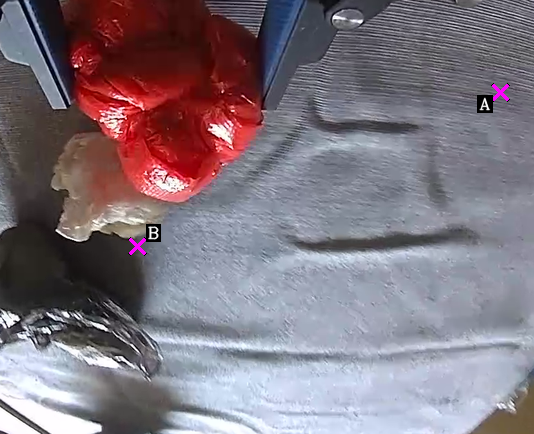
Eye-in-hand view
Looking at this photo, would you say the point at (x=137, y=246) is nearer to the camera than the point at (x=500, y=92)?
no
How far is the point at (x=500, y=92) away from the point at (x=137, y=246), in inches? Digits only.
8.0
